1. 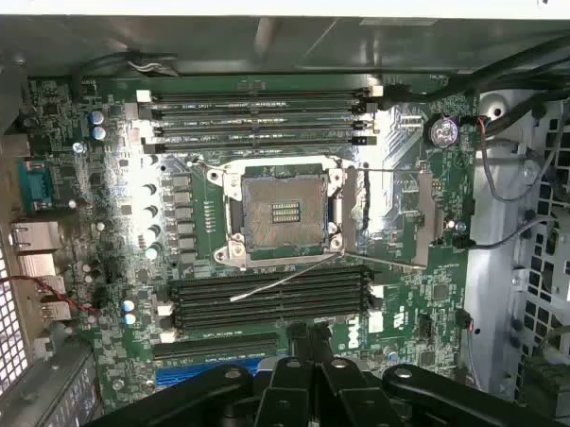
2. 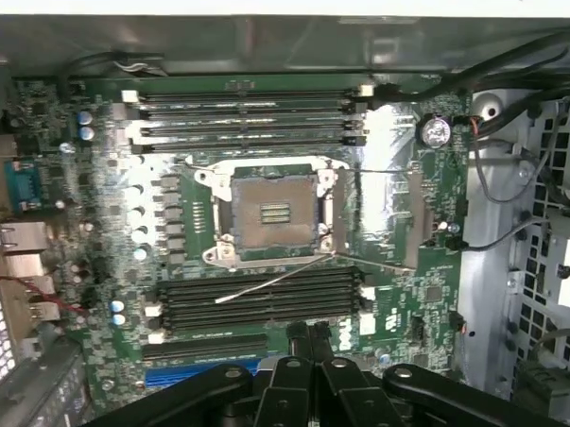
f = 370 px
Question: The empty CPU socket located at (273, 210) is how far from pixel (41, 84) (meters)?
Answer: 0.16 m.

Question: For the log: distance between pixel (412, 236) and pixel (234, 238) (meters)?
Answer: 0.13 m.

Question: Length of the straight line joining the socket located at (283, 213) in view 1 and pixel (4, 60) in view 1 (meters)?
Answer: 0.17 m.

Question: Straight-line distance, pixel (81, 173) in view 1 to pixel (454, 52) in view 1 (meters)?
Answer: 0.23 m.

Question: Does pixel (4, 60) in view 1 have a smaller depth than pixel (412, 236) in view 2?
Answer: Yep.

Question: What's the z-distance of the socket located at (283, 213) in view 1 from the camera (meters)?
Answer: 0.26 m.

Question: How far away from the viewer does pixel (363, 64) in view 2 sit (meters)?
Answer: 0.22 m.

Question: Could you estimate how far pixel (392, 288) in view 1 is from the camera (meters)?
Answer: 0.28 m.

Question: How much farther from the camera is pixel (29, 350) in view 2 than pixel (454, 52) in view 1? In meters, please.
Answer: 0.05 m.

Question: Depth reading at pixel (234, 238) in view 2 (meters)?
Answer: 0.26 m.

